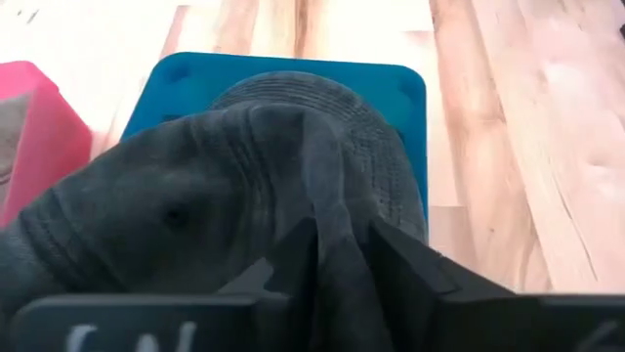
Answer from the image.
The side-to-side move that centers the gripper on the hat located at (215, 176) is 1.9 in to the left.
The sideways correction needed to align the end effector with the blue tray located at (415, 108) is 2.3 in to the right.
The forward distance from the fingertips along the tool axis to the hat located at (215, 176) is 0.8 in.
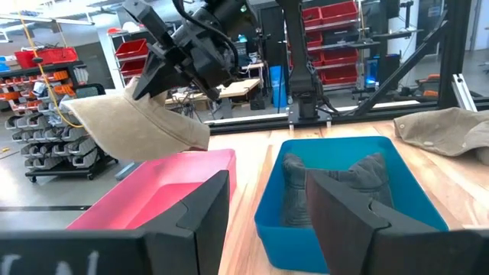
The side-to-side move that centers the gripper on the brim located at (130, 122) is 7.0 in to the left.
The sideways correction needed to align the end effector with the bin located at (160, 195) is 7.4 in to the left.
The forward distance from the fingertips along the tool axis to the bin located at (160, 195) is 13.3 in.
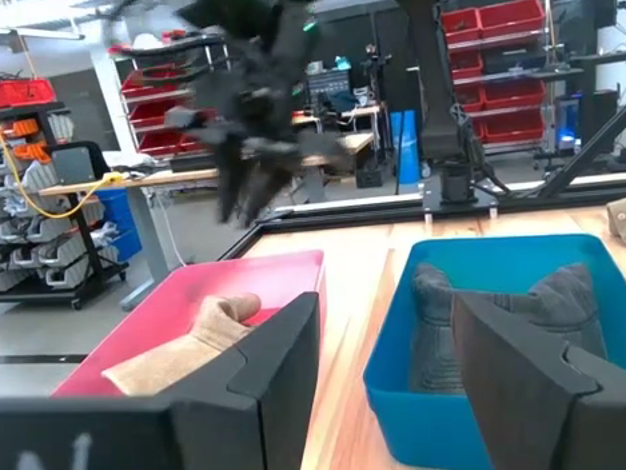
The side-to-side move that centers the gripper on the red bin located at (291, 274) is 3.2 in to the left.
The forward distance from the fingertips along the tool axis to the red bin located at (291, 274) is 14.6 in.
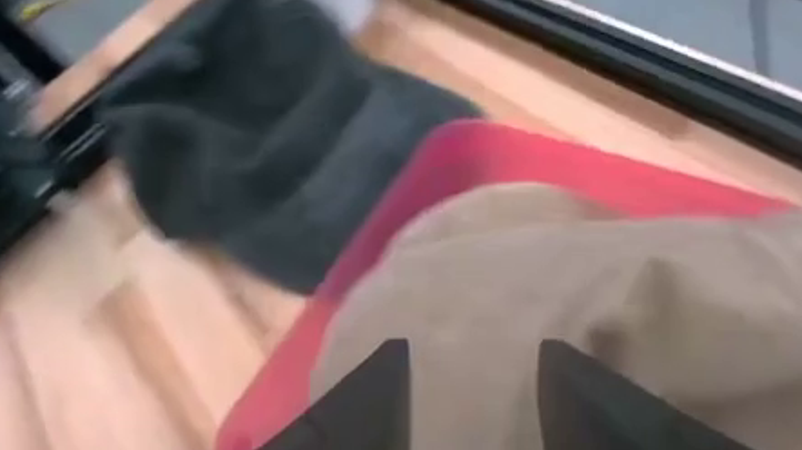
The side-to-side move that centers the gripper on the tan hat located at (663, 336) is 2.4 in to the right.
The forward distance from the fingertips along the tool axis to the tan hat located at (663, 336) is 2.3 in.
